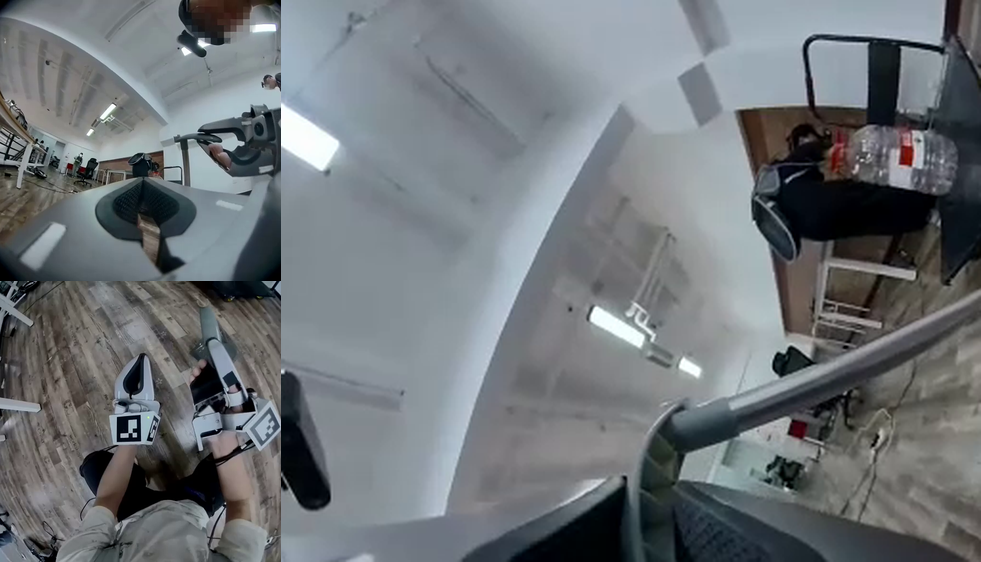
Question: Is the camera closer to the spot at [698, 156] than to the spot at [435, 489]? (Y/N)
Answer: N

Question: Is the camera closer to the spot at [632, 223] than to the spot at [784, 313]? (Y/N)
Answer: Y

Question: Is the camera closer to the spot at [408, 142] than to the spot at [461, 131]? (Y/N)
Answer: Y

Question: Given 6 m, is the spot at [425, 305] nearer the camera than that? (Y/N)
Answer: N

